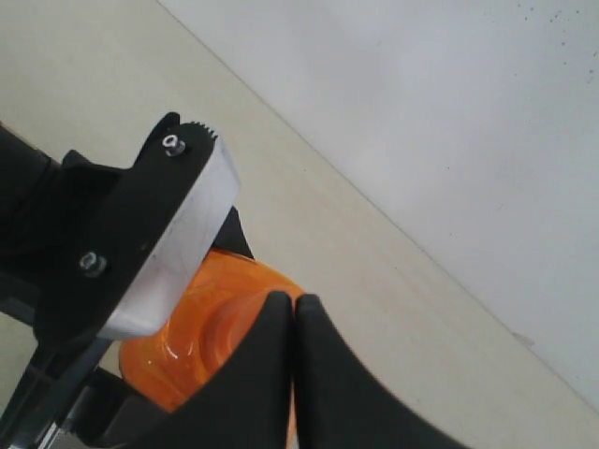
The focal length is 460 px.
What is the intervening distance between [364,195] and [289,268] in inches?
6.22

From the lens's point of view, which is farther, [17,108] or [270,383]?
[17,108]

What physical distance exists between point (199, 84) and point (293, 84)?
0.14 metres

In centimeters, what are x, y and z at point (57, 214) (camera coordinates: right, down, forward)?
(-7.7, 0.3, 14.9)

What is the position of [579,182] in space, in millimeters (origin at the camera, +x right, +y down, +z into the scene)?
(232, -18, 384)

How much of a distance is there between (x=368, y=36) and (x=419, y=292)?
27.7cm

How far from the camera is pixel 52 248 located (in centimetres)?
14.5

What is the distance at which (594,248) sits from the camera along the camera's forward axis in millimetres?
399

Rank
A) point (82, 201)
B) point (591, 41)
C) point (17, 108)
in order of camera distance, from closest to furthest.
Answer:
1. point (82, 201)
2. point (591, 41)
3. point (17, 108)

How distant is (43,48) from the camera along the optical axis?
2.015ft

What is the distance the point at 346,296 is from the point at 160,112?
0.33 metres

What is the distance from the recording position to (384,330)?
1.526 ft

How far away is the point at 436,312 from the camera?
1.627 ft

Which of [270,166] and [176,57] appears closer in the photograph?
[270,166]

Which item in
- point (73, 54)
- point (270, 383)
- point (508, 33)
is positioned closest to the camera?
point (270, 383)

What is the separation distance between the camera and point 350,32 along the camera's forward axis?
0.49 meters

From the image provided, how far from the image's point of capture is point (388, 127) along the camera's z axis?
505 mm

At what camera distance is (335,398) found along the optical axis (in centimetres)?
7.3

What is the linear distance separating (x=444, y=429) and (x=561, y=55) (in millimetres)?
328

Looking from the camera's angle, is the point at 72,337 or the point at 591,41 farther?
the point at 591,41

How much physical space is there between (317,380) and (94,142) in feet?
1.70

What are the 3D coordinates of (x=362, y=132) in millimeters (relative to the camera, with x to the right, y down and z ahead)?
(75, -85, 537)

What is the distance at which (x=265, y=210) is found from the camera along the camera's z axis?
0.53m
